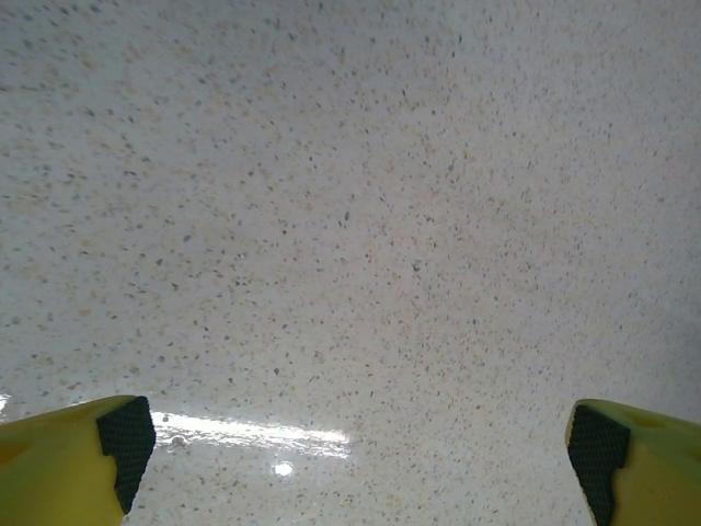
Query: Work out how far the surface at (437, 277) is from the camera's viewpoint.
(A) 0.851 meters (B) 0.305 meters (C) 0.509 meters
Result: B
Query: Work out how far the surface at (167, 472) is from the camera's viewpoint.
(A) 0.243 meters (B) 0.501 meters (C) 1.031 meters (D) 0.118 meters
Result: A
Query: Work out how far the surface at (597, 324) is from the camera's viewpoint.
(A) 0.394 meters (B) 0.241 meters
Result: A
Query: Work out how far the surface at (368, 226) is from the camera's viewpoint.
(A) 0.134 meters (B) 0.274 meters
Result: B
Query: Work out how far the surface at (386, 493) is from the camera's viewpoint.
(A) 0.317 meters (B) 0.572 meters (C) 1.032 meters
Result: A
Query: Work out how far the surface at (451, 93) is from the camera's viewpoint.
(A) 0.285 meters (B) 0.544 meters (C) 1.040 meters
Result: A
